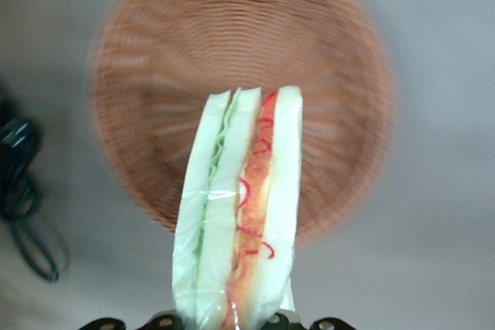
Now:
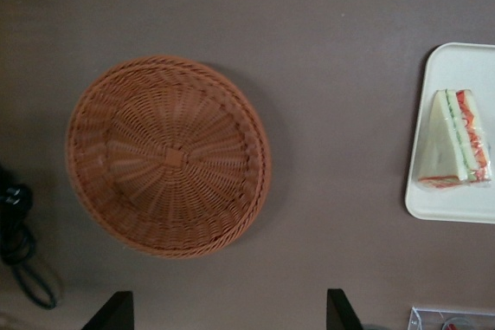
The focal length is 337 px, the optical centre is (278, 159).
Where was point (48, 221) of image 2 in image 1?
[58, 172]
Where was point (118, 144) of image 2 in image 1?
[163, 80]
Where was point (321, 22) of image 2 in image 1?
out of view
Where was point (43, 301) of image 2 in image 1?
[44, 271]
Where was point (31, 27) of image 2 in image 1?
out of view
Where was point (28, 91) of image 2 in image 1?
out of view
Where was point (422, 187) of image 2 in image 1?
out of view
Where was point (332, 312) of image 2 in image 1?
on the gripper
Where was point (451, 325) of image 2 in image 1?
out of view
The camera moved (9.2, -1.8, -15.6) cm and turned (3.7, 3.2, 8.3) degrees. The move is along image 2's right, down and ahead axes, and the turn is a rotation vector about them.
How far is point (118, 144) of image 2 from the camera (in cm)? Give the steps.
Match in image 1: (163, 80)
Lens distortion: small
Corrected for the turn = (163, 80) rotated by (-3.7, -3.2, -8.3) degrees = (134, 120)
Shift in y = 120 - 144 = -24 px
Pixels from centre = 120 - 159 = -39 px
Depth = (focal length · move down - pixels from centre · move ahead) / shift = (337 · (-1.8) - (-39) · (-15.6)) / (-24) = (-606.6 - 608.4) / (-24) = -1215 / (-24) = 50.6 cm
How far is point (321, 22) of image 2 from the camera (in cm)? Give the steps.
Match in image 1: out of view, so can't triangulate
Depth by eye ≈ 47.9 cm
